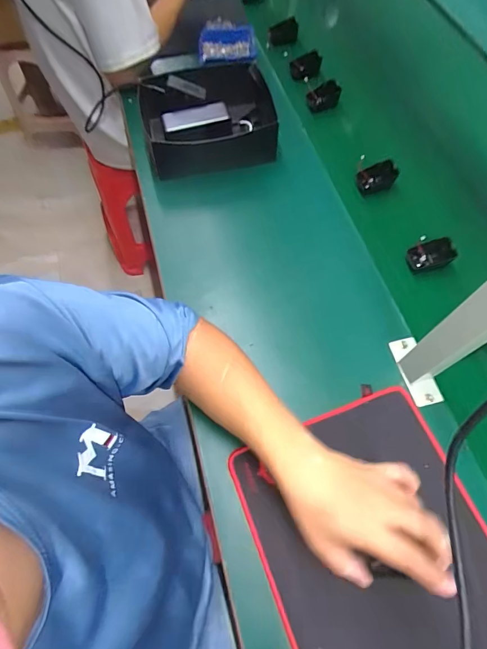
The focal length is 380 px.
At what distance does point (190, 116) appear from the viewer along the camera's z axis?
0.669 metres

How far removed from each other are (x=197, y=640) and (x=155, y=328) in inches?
15.91

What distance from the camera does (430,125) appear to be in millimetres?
1508

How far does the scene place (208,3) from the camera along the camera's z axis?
32.81 inches

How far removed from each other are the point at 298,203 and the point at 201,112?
23.6 cm

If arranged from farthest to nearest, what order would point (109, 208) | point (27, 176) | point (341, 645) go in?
point (27, 176)
point (109, 208)
point (341, 645)

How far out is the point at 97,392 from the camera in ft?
1.061

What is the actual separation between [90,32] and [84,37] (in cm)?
1.8

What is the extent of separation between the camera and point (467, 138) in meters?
1.475

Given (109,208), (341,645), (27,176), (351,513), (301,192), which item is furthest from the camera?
(27,176)

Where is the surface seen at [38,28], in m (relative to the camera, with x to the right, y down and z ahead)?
(-0.346, -0.500, 0.634)

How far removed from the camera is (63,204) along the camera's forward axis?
136.3cm

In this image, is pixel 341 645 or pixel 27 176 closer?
pixel 341 645

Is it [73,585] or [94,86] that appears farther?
[94,86]

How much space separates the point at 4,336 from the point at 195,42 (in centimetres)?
74.3

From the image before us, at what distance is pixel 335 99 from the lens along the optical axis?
76.9cm

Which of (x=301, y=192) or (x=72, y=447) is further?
(x=301, y=192)

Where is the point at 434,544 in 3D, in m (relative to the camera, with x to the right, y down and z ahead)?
(0.175, 0.200, 0.343)

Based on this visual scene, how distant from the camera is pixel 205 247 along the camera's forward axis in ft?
2.567

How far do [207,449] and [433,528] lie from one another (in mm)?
285

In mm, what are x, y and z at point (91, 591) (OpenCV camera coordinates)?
(-109, 192, 269)

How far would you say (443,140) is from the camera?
5.002ft

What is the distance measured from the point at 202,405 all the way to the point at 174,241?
16.99 inches
